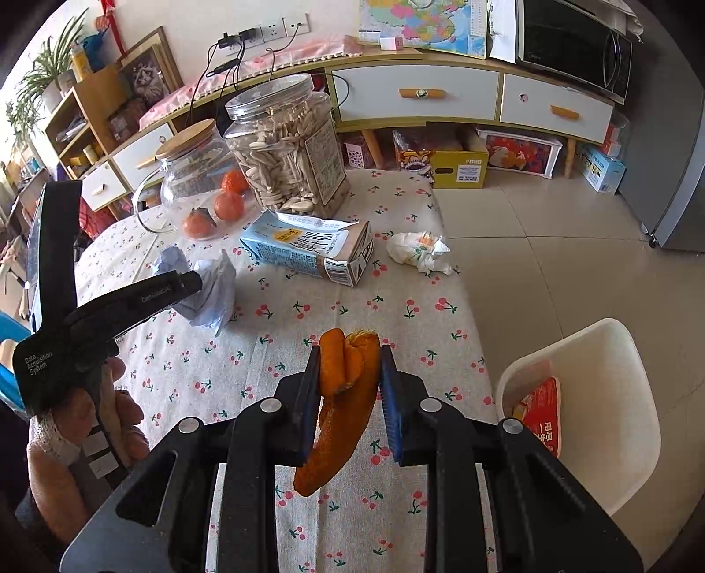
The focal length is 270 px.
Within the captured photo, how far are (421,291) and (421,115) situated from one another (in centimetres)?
67.8

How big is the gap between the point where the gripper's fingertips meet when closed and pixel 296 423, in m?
0.061

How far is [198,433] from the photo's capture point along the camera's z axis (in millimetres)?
60

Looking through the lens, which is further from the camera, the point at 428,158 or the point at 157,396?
the point at 428,158

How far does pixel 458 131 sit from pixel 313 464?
1083 millimetres

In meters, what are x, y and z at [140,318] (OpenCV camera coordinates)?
(-0.106, 0.015, 0.104)

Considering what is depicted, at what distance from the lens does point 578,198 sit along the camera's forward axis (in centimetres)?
69.9

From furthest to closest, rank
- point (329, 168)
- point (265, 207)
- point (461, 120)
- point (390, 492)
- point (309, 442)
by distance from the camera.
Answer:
point (461, 120) → point (265, 207) → point (329, 168) → point (390, 492) → point (309, 442)

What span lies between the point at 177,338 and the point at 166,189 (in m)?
0.185

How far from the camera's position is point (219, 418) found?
0.185 m

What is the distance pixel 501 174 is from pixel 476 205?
0.234 meters

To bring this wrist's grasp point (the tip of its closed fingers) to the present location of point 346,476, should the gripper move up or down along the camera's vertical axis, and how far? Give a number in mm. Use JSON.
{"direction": "down", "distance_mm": 90}

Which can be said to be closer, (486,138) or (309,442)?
(309,442)

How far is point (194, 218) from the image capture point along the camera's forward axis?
0.289 meters

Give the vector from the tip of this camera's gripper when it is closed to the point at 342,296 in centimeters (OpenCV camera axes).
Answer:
(-1.0, -2.9, 10.3)

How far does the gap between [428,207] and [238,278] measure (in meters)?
0.219

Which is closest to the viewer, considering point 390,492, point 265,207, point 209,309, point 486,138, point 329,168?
point 390,492

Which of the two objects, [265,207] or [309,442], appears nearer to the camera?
[309,442]

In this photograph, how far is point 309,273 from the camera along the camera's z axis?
0.778 feet

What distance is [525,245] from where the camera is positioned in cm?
62.2

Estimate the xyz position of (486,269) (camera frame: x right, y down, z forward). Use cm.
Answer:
(32.1, -4.3, 59.8)

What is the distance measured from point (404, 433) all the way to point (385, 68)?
78.9cm

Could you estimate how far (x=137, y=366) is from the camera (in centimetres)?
22.1

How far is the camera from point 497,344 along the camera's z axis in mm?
497

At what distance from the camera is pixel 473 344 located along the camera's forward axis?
0.647 ft

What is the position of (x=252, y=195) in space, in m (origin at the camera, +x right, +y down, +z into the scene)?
(-0.131, -0.120, 0.324)

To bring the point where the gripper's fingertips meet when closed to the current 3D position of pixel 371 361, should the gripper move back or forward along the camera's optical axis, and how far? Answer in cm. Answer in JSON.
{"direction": "back", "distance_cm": 2.1}
